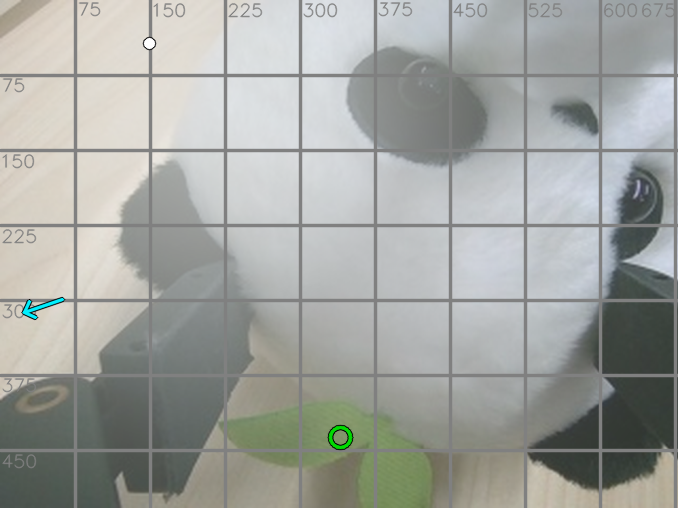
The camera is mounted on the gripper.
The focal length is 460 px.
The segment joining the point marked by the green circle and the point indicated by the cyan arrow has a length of 11.9 cm.
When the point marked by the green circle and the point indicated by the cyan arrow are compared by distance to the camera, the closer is the point marked by the green circle.
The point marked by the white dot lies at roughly 21.6 cm from the camera.
